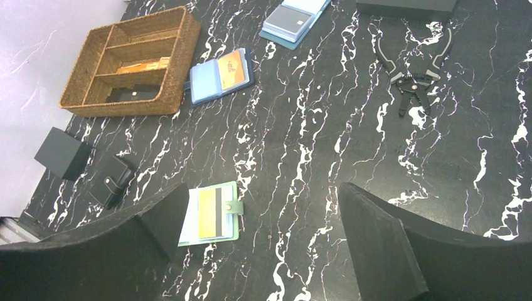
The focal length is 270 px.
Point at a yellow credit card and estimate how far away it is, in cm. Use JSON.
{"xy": [229, 63], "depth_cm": 59.4}
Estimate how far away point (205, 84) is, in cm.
59.5
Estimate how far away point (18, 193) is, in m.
0.742
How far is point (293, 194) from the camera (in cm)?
45.7
